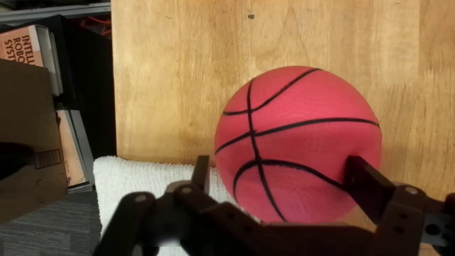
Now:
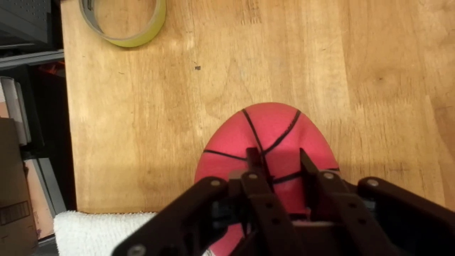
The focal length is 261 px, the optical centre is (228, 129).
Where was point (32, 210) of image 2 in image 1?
[63, 159]
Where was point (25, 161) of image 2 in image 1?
[58, 111]
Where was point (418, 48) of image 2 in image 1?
out of view
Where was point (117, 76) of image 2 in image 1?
[164, 21]
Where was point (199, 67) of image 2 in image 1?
[252, 16]
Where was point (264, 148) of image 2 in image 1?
moved
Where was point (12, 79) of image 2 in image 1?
[46, 29]
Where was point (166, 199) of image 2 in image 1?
[207, 153]
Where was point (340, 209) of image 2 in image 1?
on the gripper
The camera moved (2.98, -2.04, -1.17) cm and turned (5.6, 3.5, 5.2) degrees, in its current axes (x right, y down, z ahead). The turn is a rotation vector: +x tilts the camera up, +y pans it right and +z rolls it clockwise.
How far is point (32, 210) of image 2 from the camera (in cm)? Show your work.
Match in image 1: (63, 159)
Lens distortion: small
Corrected for the turn = (63, 159) rotated by (-5.6, -3.5, -5.2) degrees = (41, 204)
Shift in x = 41 - 32 = 9 px, too small to triangulate
Depth by eye ≈ 63.8 cm
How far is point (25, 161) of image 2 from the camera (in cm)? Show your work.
Match in image 1: (58, 111)
Lens distortion: small
Corrected for the turn = (58, 111) rotated by (-5.6, -3.5, -5.2) degrees = (34, 153)
Shift in x = 34 - 25 = 9 px, too small to triangulate
Depth by eye ≈ 64.9 cm
